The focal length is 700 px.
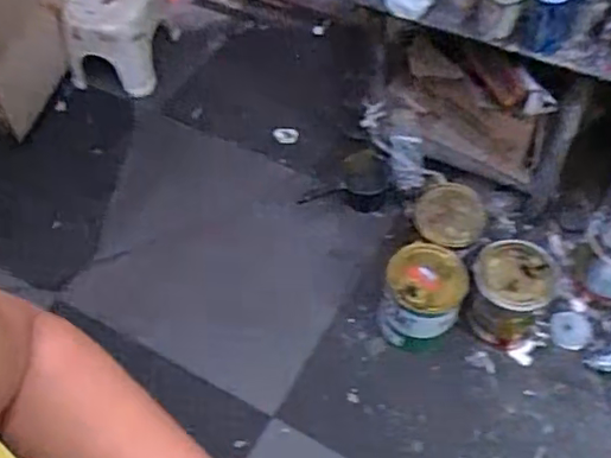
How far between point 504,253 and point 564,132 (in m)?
0.299

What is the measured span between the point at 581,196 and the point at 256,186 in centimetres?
87.1

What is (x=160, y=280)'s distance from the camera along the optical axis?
1.935m

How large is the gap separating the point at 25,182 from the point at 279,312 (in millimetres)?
881

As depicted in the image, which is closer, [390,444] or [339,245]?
[390,444]

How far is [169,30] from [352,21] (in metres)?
0.604

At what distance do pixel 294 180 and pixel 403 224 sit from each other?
36.6cm

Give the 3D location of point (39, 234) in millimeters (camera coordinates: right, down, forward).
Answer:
(-779, 16, 2084)

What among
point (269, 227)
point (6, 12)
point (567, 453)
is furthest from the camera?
point (269, 227)

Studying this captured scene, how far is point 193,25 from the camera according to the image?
2.312 m

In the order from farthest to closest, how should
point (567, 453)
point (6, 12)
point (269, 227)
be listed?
point (269, 227) > point (6, 12) > point (567, 453)

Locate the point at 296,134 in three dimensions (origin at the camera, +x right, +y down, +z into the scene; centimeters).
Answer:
(-2.6, -26.2, 193.7)

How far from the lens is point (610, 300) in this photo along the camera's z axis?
158.7 centimetres

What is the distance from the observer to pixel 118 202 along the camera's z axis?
205.9 centimetres

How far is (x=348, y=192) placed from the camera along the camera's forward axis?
1826 millimetres

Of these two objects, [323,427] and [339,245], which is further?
[339,245]

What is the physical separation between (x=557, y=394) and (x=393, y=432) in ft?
1.165

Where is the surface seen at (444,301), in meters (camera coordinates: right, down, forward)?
(0.280, 0.147, 1.391)

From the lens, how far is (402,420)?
1.477 metres

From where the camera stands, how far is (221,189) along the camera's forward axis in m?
2.047

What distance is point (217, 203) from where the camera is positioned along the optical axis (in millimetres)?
2049

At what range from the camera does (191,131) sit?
2081 millimetres

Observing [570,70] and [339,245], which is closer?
[570,70]
